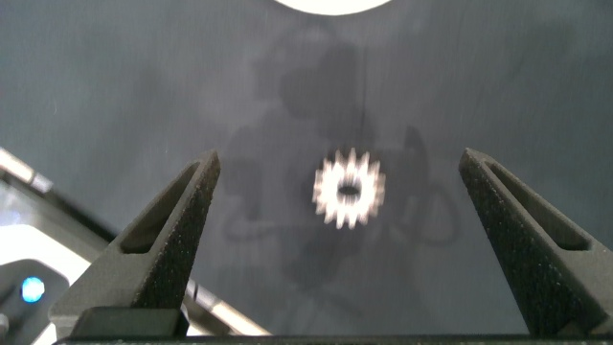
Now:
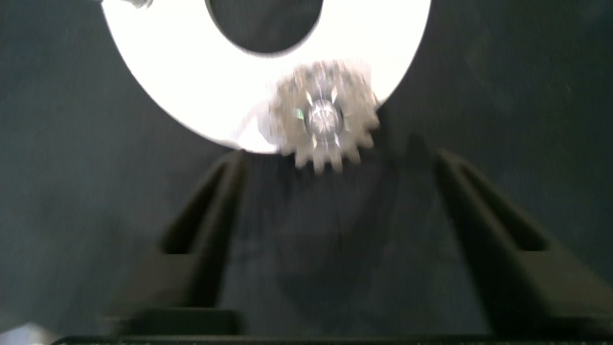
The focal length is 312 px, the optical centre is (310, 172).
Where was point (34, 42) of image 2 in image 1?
out of view
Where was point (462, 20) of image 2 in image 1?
out of view
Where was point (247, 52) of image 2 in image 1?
out of view
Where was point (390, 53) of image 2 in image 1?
out of view
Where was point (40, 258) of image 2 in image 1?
[69, 105]
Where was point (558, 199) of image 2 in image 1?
[564, 109]
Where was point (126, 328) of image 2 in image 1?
on the gripper
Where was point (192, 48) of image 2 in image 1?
out of view
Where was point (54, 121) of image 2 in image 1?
out of view
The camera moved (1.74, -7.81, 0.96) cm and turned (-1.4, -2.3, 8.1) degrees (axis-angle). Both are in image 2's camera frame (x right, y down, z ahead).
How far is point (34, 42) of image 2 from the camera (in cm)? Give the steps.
Match in image 1: out of view, so can't triangulate
Depth ≈ 14.4 cm
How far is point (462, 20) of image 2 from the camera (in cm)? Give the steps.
Match in image 1: out of view, so can't triangulate
Depth ≈ 13.5 cm
